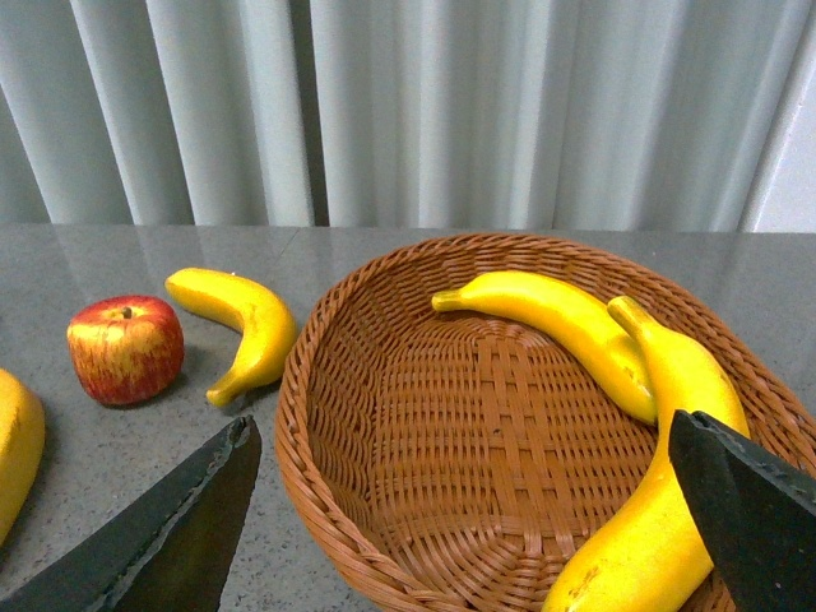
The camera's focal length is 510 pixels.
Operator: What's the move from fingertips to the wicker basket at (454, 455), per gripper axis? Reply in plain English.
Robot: 17mm right, 146mm down and 133mm forward in the hand's frame.
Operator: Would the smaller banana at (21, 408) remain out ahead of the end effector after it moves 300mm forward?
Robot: No.
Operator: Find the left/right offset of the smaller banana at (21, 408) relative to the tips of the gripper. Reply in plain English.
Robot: Estimate: 232mm left.
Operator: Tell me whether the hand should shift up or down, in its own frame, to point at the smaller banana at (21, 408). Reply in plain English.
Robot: In the end effector's frame, the vertical direction toward the smaller banana at (21, 408) is down.
